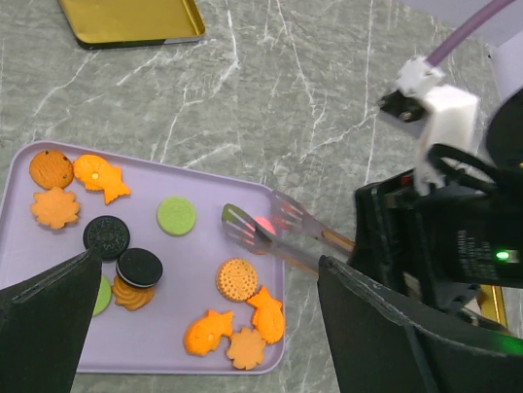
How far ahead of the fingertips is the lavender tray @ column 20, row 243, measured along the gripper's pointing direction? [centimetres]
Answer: The lavender tray @ column 20, row 243: 12.5 centimetres.
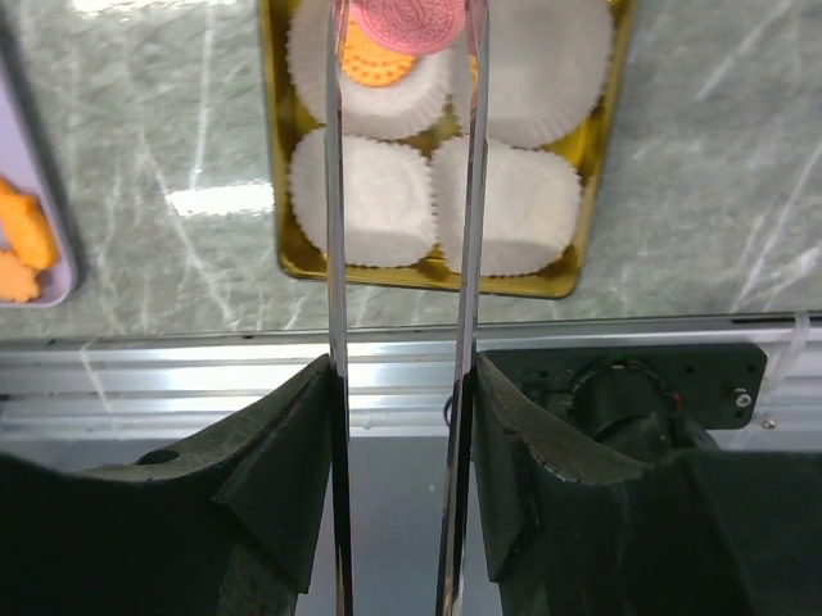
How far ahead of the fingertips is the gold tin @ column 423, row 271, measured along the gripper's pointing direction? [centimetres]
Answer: The gold tin @ column 423, row 271: 13.4 centimetres.
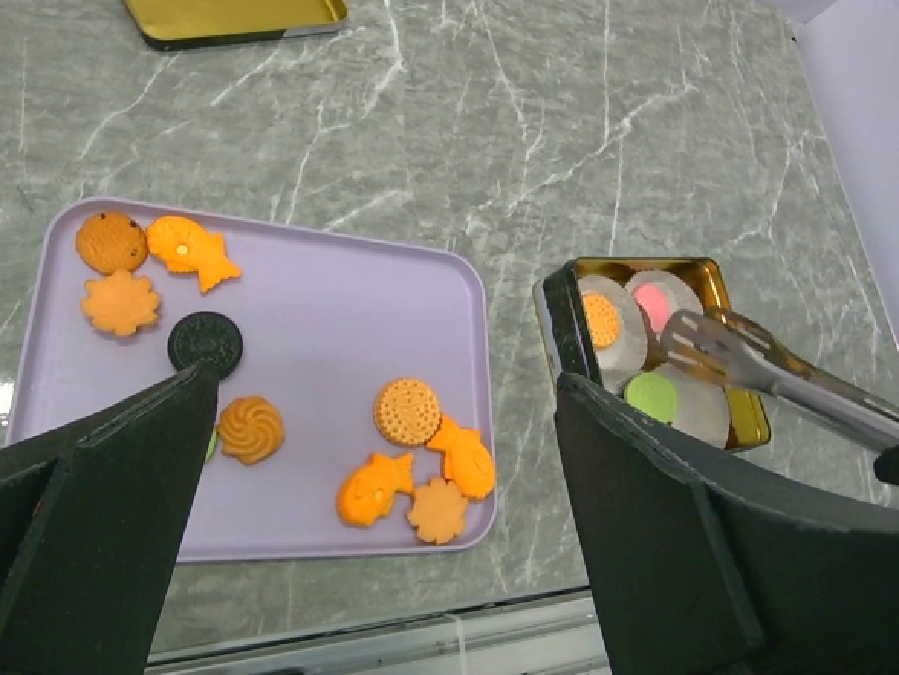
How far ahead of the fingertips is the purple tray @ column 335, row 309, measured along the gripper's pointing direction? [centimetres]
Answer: The purple tray @ column 335, row 309: 19.4 centimetres.
